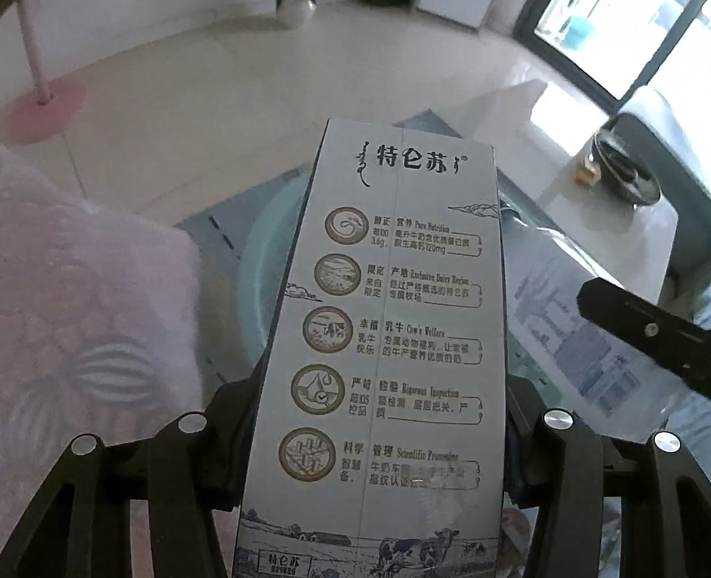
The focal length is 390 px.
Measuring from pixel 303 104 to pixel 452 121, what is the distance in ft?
2.338

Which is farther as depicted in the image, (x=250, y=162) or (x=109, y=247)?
(x=250, y=162)

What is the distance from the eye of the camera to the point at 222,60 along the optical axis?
131.1 cm

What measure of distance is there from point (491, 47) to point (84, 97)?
2294mm

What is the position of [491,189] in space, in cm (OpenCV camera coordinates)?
(4.0, -2.9, 10.7)

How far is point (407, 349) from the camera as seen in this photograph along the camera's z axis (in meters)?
0.091

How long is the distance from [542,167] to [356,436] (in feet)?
2.898

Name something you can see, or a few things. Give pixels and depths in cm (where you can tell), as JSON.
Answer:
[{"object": "sofa", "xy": [686, 161], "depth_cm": 106.6}, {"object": "coat stand", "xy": [30, 22]}]

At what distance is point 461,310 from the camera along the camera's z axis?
0.312 ft

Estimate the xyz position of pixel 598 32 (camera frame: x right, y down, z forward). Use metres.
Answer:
(2.059, -2.138, 2.280)

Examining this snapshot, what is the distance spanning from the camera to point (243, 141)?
114.1 cm

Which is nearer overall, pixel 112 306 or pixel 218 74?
pixel 112 306

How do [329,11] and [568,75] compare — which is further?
[568,75]

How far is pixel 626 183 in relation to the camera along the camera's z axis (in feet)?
2.657

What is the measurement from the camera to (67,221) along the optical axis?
129 mm

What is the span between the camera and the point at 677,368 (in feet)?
0.353

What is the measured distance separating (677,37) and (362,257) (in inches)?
117.45

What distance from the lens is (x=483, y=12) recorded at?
193.7 centimetres
